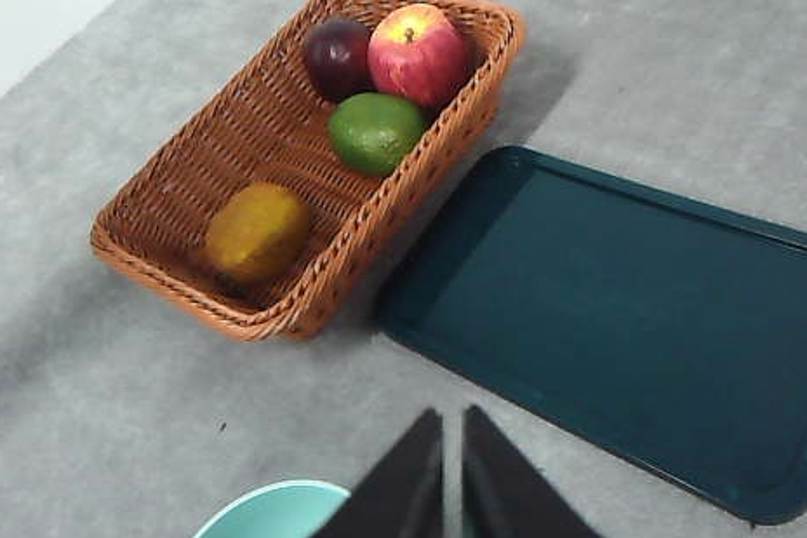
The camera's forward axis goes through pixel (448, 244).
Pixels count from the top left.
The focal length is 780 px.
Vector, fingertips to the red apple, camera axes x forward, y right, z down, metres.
0.398, -0.021, -0.157
